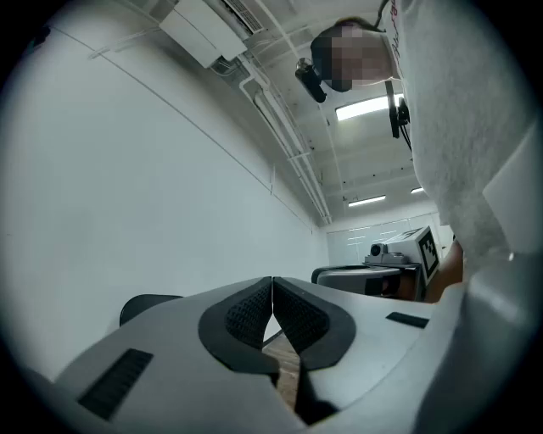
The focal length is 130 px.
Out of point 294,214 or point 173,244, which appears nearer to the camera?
point 173,244

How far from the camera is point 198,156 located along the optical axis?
0.910 metres

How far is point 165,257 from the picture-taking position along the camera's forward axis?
1.968ft

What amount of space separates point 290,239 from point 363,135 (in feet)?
9.283

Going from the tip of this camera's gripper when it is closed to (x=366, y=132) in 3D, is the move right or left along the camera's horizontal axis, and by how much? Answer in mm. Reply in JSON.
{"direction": "right", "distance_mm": 2110}

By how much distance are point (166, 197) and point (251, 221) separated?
0.851m

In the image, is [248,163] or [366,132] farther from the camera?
[366,132]

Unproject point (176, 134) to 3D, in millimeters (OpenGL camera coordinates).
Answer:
(-719, 623, -745)

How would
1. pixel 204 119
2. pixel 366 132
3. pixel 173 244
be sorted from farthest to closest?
pixel 366 132
pixel 204 119
pixel 173 244

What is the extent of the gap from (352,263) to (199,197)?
484.8 centimetres

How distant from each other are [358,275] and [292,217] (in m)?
2.319

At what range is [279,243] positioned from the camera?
1810 millimetres

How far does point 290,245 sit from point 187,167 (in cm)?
180.7

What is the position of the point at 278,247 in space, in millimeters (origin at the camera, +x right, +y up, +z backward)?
(102, -449, -1759)

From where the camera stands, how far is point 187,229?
765 mm

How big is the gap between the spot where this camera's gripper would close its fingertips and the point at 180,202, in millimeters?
896

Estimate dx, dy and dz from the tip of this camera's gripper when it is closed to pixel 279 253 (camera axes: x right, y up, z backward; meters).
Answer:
(0.106, -0.470, -1.649)

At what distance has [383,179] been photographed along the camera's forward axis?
10.413 ft

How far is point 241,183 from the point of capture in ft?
4.392

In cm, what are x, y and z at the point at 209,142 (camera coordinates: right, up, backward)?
(-56.9, 68.0, -102.7)

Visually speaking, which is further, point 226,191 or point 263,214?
point 263,214

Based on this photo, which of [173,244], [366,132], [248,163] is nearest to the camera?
[173,244]

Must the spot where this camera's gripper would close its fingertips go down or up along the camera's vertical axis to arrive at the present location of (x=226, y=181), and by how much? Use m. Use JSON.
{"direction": "up", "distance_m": 0.376}

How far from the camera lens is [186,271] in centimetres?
68.9

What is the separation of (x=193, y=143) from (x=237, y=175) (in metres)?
0.534

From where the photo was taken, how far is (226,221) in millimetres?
1078

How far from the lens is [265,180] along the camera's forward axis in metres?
1.783
